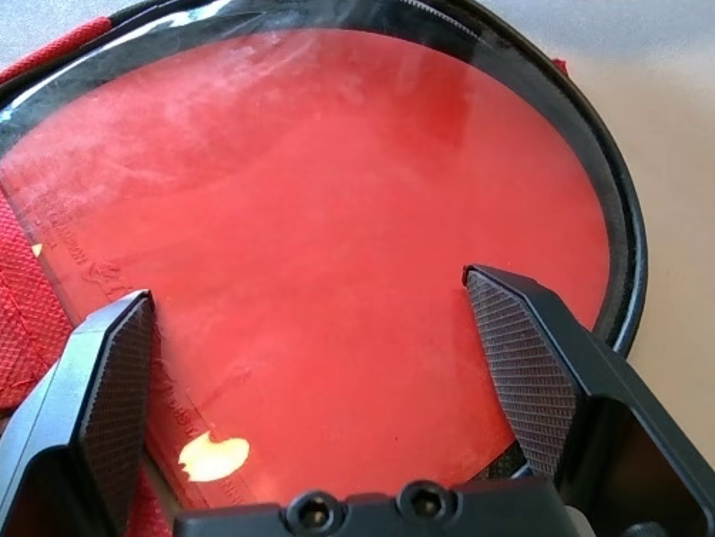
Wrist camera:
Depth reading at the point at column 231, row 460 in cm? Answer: About 11.4 cm.
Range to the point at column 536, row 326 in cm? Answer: About 10.4 cm.
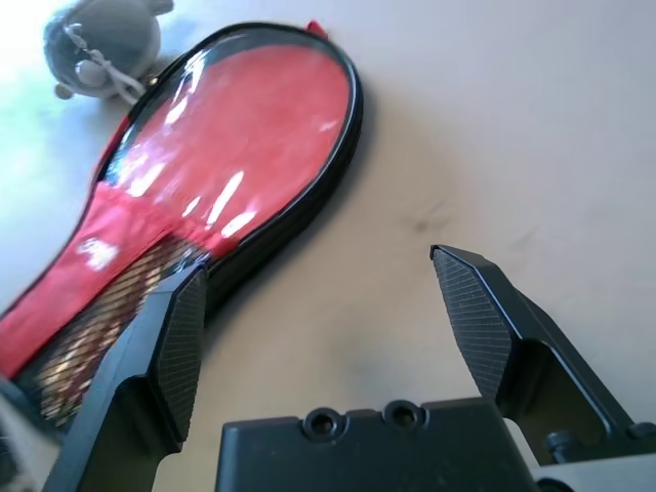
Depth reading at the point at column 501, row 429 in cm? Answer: About 6.1 cm.
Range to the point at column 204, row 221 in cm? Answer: About 23.2 cm.
